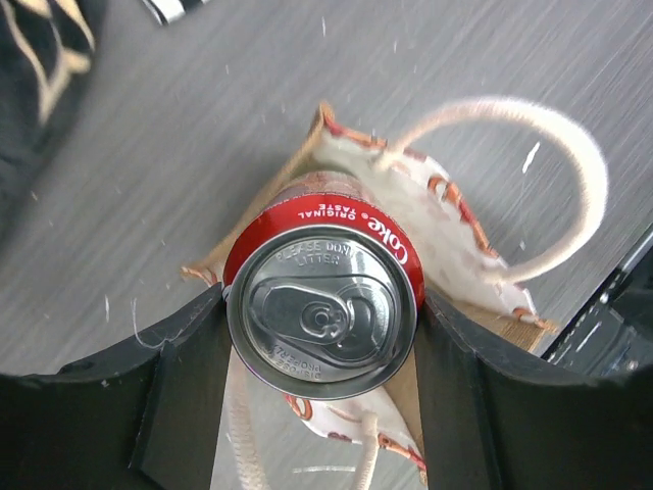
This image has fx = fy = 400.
Compute the depth difference, the spot at pixel (519, 159) minus the spot at pixel (239, 283).
0.298 m
